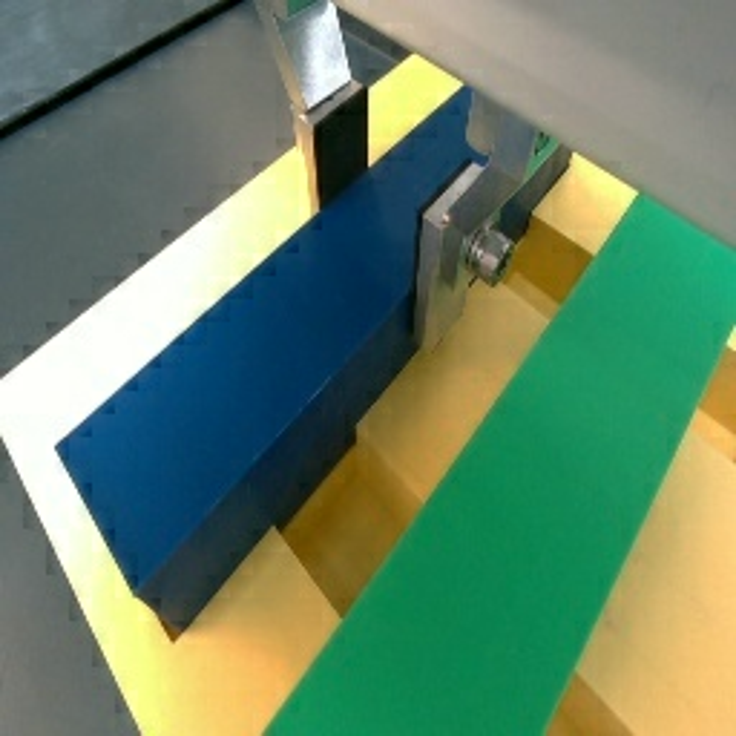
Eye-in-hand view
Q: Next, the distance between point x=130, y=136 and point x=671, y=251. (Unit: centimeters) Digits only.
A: 32.2
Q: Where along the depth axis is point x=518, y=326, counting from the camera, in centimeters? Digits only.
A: 15.6
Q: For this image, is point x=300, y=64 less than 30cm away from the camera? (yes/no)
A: Yes.
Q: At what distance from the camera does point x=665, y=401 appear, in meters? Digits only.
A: 0.110
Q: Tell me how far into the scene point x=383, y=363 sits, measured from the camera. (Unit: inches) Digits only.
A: 5.7
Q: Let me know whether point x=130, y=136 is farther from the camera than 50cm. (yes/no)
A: No.
